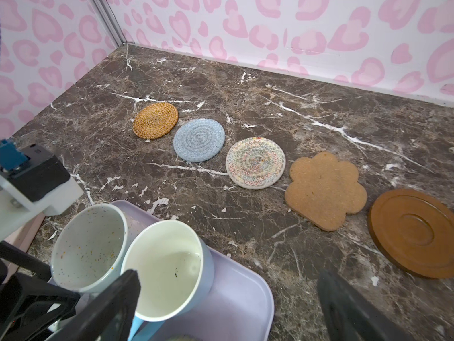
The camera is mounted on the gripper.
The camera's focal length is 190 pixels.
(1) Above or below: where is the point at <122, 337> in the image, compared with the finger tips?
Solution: Below
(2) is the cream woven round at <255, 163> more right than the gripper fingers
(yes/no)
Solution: Yes
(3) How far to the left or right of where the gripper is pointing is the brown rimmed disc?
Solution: Right by 260 mm
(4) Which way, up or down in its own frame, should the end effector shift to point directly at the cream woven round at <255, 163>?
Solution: Down
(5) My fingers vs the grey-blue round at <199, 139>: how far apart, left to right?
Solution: Left by 51 mm
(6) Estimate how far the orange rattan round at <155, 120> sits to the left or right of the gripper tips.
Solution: Left by 159 mm
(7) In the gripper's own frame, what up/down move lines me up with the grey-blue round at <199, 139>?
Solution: Down by 41 mm
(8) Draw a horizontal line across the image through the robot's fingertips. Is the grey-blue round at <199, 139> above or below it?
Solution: Above
